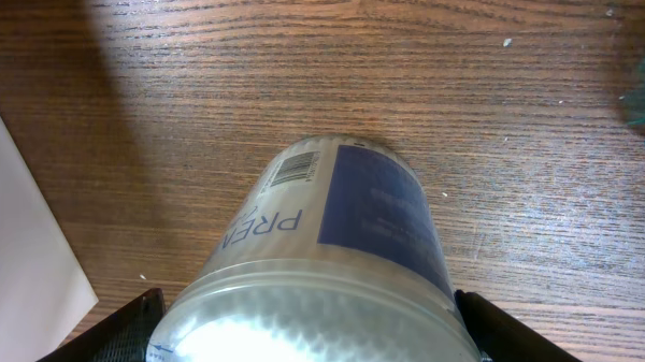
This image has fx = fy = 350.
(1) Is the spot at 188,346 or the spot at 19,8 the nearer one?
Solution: Closer: the spot at 188,346
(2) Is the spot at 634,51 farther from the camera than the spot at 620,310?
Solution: nope
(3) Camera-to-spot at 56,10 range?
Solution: Maybe 0.126 m.
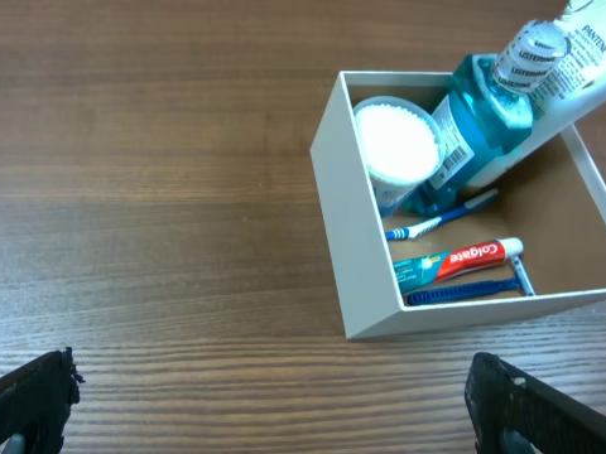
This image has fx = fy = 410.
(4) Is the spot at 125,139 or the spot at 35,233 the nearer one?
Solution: Closer: the spot at 35,233
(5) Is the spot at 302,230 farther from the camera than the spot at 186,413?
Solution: yep
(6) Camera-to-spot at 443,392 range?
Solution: Maybe 0.330 m.
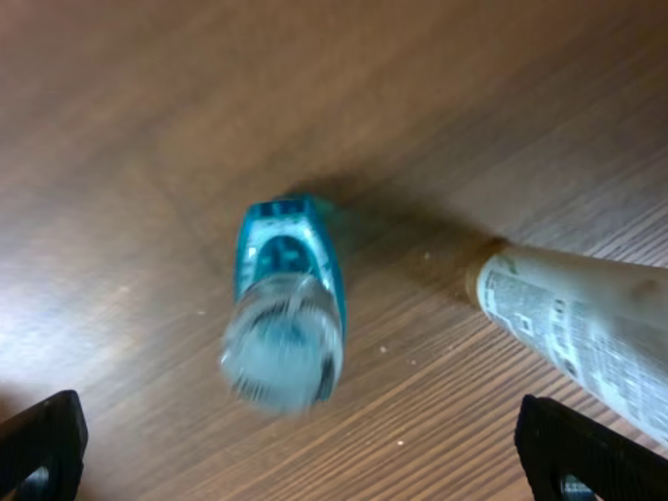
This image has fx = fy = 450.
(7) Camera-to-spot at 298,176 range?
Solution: Maybe 0.280 m.
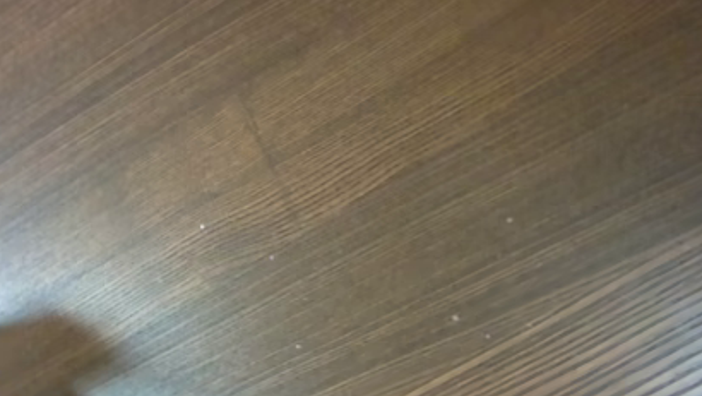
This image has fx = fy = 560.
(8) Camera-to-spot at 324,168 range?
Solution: Maybe 0.356 m.
